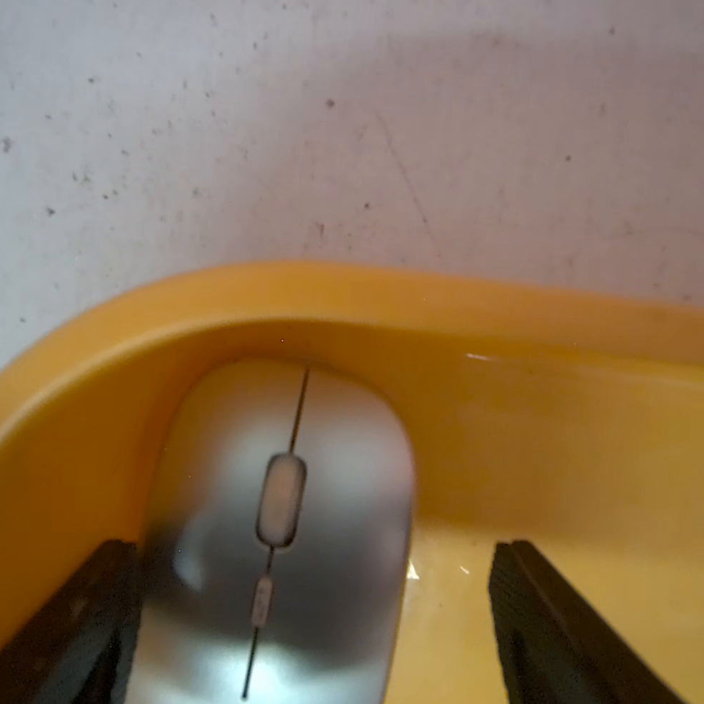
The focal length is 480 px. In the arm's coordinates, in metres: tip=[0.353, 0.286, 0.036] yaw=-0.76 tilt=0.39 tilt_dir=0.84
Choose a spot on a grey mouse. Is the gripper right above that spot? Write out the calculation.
Grey mouse: pixel (275, 545)
Where the gripper would land: (333, 571)
Offset right in the image ≈ -0.010 m
Offset up in the image ≈ 0.008 m
Image right, in the arm's axes = (cos(yaw), sin(yaw)) = (cos(-0.76), sin(-0.76)) = (0.725, -0.689)
Image up, in the arm's axes = (-sin(yaw), cos(yaw)) = (0.689, 0.725)
Move = offset right × image right + offset up × image up = -0.010 × (0.725, -0.689) + 0.008 × (0.689, 0.725) = (-0.002, 0.013) m
Target = tip + move = (0.353, 0.286) + (-0.002, 0.013) = (0.351, 0.299) m
Distance to move = √((-0.002)² + 0.013²) = 0.013 m
Lined up (within 0.02 m)? 0.013 < 0.02, so yes
